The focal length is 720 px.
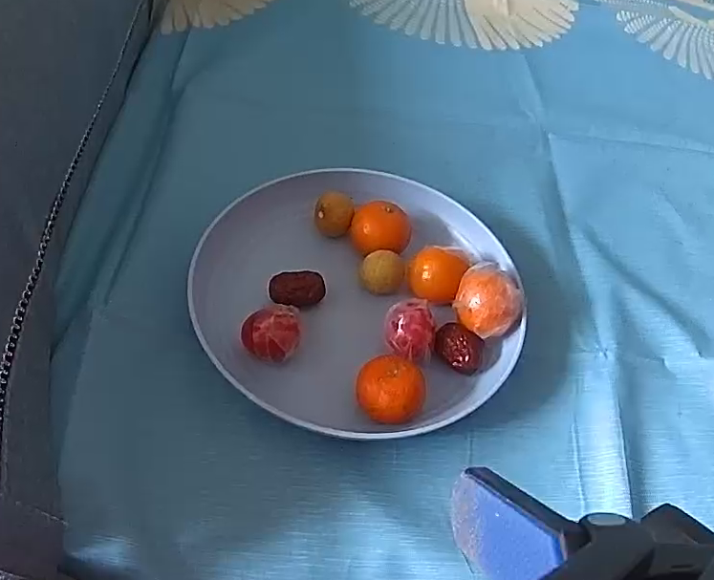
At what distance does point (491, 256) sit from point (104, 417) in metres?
0.247

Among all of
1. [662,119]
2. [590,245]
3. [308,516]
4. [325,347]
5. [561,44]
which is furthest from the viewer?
[561,44]

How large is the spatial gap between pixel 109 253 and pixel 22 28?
0.154 meters

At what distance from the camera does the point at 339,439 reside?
36.6cm

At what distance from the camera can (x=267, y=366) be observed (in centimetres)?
38.2

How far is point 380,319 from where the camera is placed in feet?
1.359

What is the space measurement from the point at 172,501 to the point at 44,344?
0.114 metres

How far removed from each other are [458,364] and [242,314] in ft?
0.409

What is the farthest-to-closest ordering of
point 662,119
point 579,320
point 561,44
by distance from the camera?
1. point 561,44
2. point 662,119
3. point 579,320

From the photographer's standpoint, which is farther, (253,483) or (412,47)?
(412,47)

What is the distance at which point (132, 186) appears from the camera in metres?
0.464

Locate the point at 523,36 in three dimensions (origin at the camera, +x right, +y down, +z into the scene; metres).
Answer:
(0.164, -0.237, 0.633)

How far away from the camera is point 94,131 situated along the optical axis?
465mm

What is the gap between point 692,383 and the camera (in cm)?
41.3

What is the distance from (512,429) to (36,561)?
255 mm

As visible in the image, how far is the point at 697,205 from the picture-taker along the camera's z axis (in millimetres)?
518

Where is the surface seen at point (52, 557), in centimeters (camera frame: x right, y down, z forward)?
(-13.1, 12.0, 27.7)

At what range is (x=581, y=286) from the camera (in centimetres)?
45.4

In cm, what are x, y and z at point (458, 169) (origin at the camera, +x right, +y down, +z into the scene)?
(7.5, -8.7, 51.3)

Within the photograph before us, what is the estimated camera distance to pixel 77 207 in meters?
0.443

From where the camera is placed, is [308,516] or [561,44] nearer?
[308,516]

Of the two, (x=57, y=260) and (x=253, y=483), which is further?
(x=57, y=260)

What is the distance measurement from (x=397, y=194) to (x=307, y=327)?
0.115m
